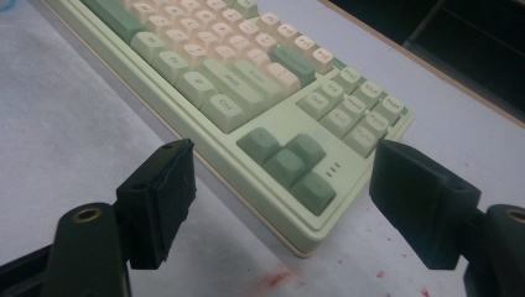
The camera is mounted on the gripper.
Please tell me the depth of the arrow keys as seen from the camera. Answer: approximately 13.9 cm
Width of one of the arrow keys please. Answer: approximately 1.7 cm
